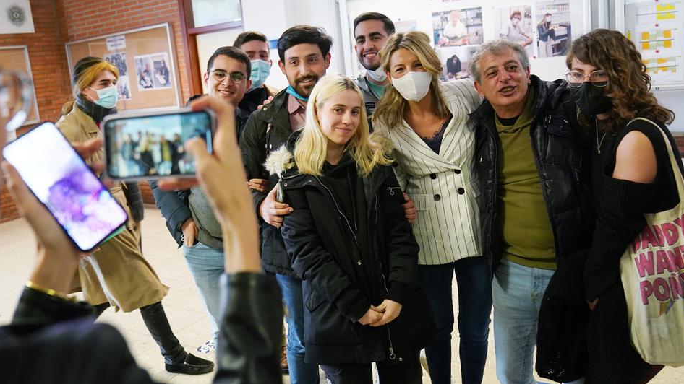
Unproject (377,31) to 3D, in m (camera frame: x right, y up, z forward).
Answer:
(0.20, 0.91, 3.18)

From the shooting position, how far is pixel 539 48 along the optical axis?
4884 millimetres

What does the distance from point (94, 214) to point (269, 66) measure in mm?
2660

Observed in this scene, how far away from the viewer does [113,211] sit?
106cm

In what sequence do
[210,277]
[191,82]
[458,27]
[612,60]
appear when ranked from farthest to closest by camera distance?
[191,82] → [458,27] → [210,277] → [612,60]

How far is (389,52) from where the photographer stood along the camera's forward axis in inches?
94.1

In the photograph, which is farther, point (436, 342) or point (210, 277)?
point (210, 277)

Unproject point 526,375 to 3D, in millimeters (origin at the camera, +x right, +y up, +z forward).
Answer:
(730, -730, 2284)

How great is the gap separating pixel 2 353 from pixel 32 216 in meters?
0.42

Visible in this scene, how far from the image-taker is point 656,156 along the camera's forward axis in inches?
68.4

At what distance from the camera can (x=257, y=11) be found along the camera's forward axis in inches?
244

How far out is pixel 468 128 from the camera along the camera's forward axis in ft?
7.59

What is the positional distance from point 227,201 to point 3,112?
0.28 m

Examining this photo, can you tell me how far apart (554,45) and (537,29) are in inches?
7.8

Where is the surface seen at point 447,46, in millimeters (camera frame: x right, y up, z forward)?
(996, 1372, 5288)

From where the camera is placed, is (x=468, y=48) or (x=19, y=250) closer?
(x=468, y=48)

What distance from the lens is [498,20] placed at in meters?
5.00

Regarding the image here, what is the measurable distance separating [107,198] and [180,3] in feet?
22.4

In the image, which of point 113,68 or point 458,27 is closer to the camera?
point 113,68

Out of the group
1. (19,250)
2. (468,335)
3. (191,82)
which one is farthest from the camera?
(191,82)

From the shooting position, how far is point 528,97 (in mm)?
2213

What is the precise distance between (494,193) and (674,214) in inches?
23.4

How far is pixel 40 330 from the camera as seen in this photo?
67cm
